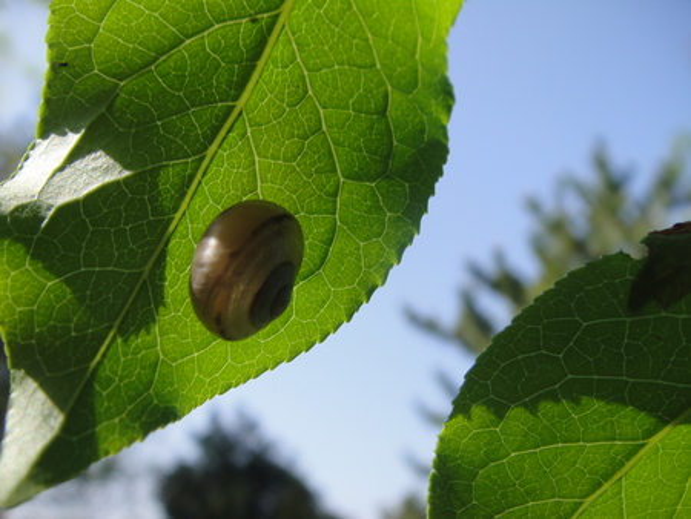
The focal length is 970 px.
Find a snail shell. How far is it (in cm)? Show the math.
Pixel: (246, 269)
Edge pixels: (217, 333), (274, 204)
Apparent span = √((274 − 217)² + (333 − 204)²) = 141 px
Real span ≈ 1.4 cm
Distance from the camera = focal length × real span ÷ apparent span = 970 × 1.4 ÷ 141 = 9.6 cm
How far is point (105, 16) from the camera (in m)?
0.089
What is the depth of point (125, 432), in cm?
9.0
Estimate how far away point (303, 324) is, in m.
0.101
